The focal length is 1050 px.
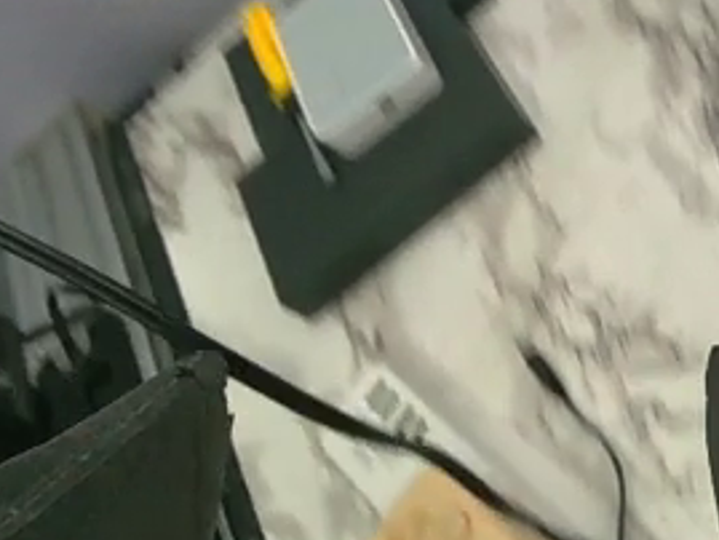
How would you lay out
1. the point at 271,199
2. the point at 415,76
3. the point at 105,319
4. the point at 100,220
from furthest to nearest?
1. the point at 100,220
2. the point at 105,319
3. the point at 271,199
4. the point at 415,76

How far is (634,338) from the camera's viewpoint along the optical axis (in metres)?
0.449

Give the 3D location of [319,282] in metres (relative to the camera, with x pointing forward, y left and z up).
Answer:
(0.551, 0.019, -0.006)

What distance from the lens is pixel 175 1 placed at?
0.755 metres

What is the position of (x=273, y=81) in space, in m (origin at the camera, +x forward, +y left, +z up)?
(0.602, 0.047, 0.106)

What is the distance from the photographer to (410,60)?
0.529 metres

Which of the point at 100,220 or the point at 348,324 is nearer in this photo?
the point at 348,324

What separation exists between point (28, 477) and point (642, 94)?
436 millimetres

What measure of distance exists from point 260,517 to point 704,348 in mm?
244

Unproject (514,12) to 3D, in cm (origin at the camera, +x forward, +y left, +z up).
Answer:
(56.4, -8.5, 14.1)

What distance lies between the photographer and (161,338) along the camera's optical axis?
24.93 inches

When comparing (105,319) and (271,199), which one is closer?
(271,199)

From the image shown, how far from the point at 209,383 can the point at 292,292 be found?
407 mm

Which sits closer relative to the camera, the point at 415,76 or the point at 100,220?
the point at 415,76

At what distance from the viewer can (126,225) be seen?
2.330 ft

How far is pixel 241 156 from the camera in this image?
659 millimetres

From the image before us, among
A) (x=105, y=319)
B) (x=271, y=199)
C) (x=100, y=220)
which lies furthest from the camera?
(x=100, y=220)

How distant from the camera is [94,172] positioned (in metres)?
0.744

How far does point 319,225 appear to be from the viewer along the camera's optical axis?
558mm

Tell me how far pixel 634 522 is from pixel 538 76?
236 millimetres

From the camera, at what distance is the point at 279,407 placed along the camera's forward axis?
564 mm

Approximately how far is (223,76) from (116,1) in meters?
0.104

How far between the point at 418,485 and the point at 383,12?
275 millimetres
